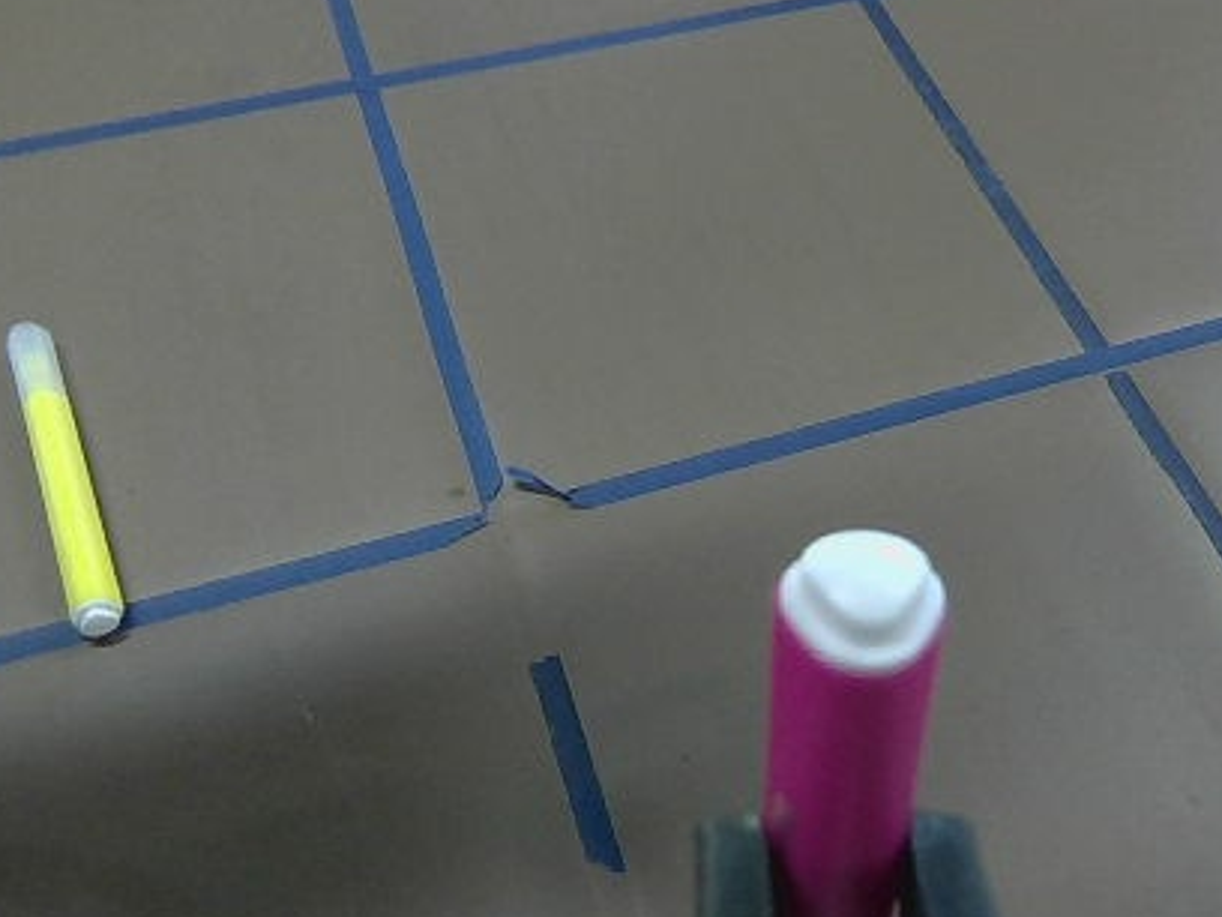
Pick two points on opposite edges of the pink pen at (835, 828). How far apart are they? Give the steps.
Real size ≈ 1.5 cm
Endpoints: (764, 825), (907, 832)
Size in the image = √((907 − 764)² + (832 − 825)²) = 143 px
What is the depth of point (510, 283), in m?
0.545
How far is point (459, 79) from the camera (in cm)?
61.8
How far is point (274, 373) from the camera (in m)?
0.512
